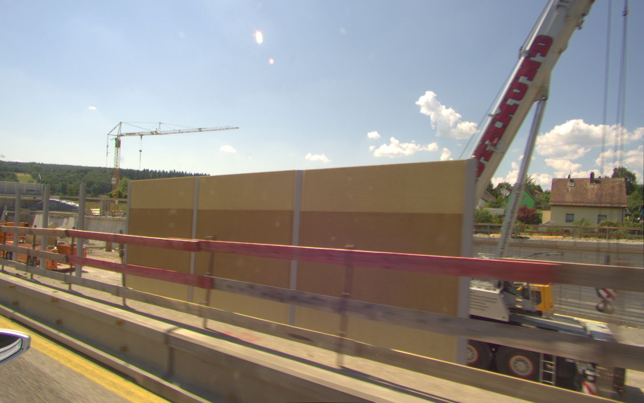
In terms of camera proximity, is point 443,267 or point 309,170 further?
point 309,170

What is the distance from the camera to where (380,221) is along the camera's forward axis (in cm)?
885

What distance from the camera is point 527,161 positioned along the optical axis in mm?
11779

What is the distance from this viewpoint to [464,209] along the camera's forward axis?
778cm

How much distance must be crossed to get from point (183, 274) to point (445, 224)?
10300 millimetres

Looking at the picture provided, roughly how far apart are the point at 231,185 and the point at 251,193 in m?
1.03

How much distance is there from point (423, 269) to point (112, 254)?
46045mm

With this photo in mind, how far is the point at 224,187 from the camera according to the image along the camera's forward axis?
12177mm

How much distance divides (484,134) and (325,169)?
6738mm

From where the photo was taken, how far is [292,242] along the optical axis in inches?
411

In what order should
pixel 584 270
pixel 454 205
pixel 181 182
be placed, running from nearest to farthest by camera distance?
pixel 454 205 < pixel 181 182 < pixel 584 270

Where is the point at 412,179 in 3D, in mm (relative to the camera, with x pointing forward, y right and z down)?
(8430, 2301, -686)

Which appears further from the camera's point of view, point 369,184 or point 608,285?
point 608,285

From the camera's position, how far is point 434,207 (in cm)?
812

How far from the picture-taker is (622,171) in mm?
10522

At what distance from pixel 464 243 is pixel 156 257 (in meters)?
12.5

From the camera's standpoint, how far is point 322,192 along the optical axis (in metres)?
9.89

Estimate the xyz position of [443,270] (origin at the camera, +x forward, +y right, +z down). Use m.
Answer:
(7.94, 2.93, 1.46)

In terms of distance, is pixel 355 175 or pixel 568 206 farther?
pixel 568 206

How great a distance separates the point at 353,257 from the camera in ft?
30.3

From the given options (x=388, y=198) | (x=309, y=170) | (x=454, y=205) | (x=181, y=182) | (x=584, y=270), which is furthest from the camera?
(x=584, y=270)

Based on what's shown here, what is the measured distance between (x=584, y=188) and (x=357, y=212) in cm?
5860

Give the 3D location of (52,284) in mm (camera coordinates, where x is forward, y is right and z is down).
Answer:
(6735, -5527, 1520)
